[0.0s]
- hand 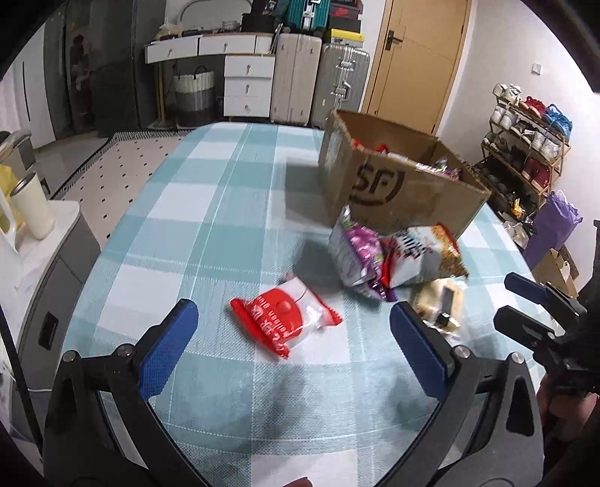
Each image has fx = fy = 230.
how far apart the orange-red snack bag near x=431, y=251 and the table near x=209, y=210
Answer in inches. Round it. ~11 inches.
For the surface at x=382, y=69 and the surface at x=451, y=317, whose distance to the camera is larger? The surface at x=382, y=69.
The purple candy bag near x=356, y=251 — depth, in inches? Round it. ~7 inches.
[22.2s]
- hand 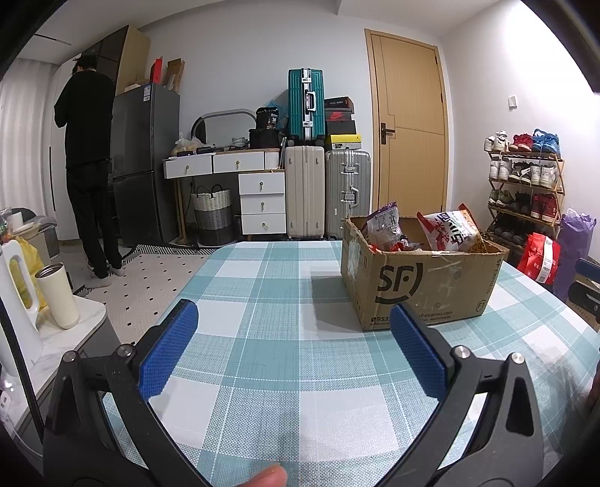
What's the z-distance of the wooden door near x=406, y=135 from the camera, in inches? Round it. ~90 inches.
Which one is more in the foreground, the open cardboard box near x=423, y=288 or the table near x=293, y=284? The open cardboard box.
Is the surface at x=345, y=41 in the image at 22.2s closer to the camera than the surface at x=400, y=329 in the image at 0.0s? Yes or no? No.
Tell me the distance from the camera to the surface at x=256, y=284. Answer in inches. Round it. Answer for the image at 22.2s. ~17 inches.
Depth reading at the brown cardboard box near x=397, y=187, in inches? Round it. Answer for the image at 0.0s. ~10 inches.
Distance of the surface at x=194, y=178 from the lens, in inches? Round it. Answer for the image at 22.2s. ~78 inches.
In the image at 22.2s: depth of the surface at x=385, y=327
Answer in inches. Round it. ~11 inches.
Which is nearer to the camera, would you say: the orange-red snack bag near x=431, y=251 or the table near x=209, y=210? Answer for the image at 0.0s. The orange-red snack bag.
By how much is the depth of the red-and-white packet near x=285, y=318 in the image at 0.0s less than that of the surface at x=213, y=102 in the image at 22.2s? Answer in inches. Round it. 75 inches.
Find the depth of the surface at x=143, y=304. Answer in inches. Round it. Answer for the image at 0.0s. ~8 inches.
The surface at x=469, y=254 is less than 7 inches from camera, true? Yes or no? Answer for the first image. No.
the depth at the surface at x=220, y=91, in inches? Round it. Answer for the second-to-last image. ~66 inches.
